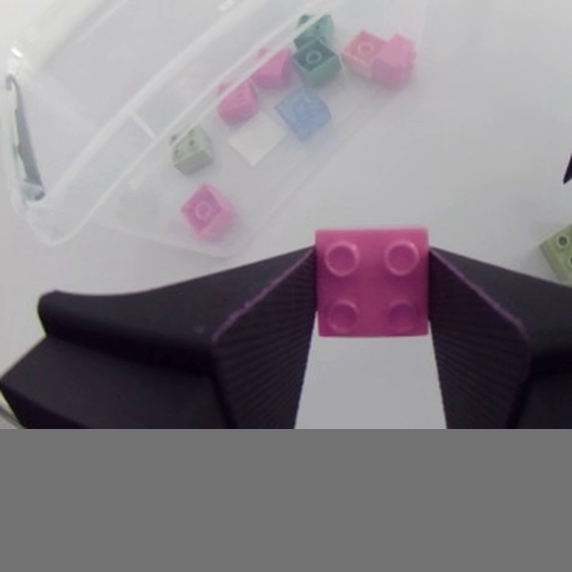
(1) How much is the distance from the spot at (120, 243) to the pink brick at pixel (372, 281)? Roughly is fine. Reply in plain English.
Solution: Approximately 12 in.
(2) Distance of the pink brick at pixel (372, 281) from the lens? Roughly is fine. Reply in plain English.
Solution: The camera is 4 in from the pink brick at pixel (372, 281).
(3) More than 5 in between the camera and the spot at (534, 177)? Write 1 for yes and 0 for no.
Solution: 1
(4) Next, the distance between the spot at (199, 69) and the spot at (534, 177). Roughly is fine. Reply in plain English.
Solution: 10 in
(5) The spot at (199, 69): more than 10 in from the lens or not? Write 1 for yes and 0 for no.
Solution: 0
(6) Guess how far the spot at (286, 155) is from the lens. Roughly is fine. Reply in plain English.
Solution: 10 in, roughly.
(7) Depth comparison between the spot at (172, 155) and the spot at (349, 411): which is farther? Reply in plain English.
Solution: The spot at (349, 411) is further.
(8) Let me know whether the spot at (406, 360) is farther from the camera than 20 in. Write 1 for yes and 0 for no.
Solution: 0
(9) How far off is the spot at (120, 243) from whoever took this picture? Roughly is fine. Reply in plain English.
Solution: The depth is 13 in.
